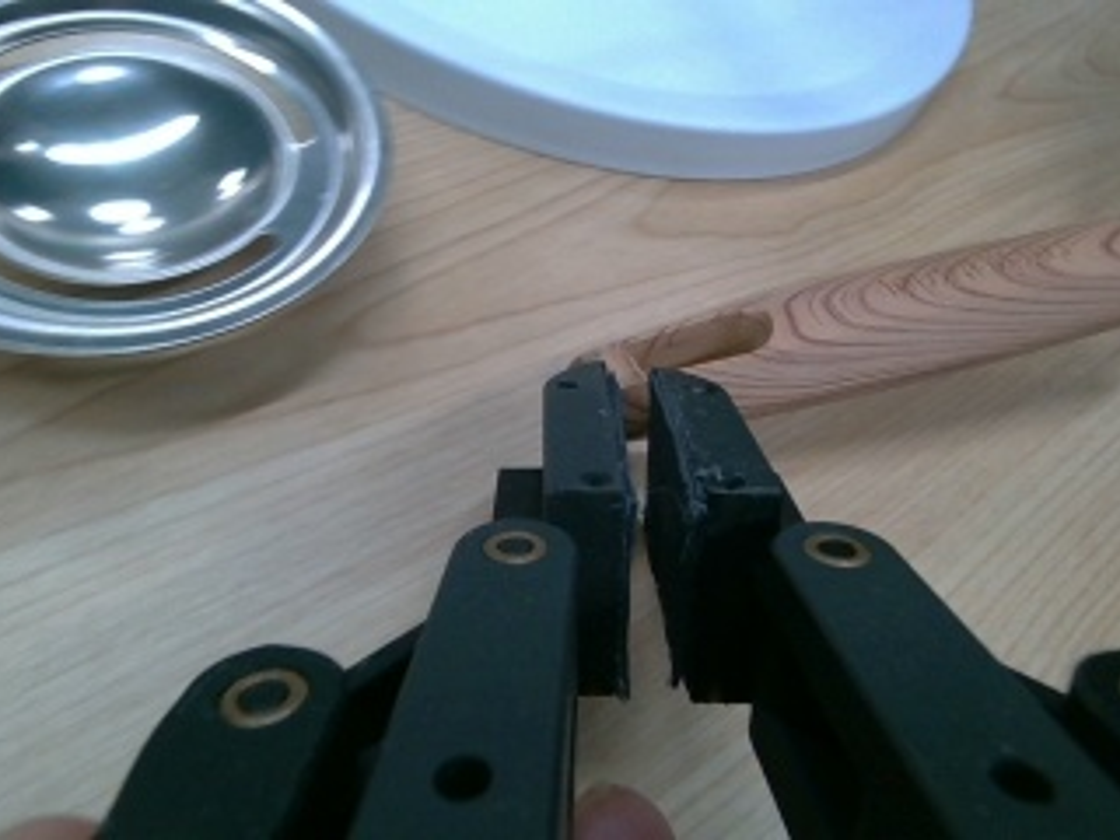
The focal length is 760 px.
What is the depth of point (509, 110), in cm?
13.3
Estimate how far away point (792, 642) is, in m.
0.065
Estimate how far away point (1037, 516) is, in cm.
13.2
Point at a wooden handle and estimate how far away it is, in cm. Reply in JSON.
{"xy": [845, 337], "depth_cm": 10.9}
